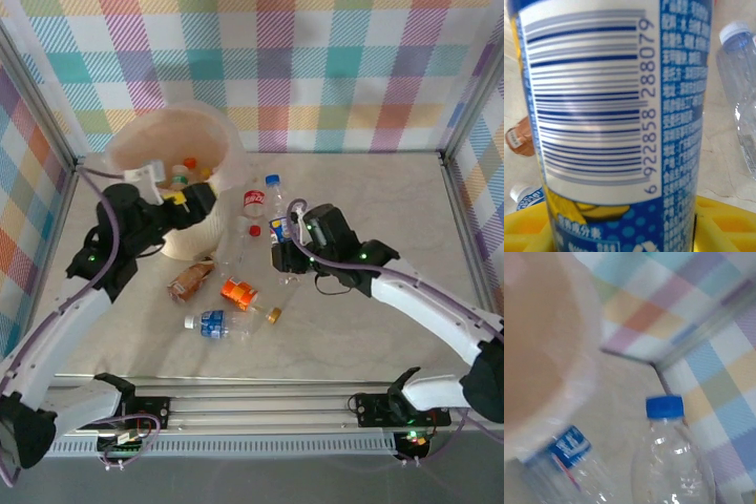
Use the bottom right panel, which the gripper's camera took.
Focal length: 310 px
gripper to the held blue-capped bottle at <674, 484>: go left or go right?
Right, I think.

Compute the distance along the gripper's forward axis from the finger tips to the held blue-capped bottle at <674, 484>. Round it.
About 0.11 m, forward only.

